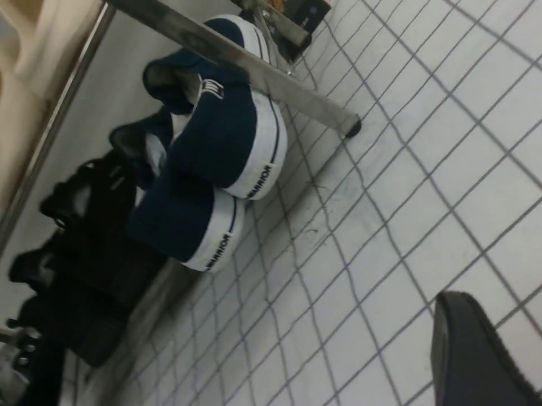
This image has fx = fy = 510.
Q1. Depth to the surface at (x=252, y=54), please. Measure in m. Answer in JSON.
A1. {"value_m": 0.396}

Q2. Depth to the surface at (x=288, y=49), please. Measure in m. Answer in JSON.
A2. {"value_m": 0.618}

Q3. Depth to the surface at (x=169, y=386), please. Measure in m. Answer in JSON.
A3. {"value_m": 0.583}

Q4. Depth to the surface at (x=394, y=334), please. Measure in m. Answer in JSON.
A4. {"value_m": 0.314}

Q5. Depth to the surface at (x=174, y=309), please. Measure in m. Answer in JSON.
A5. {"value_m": 0.653}

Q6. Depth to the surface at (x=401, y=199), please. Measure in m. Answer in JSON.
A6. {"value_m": 0.353}

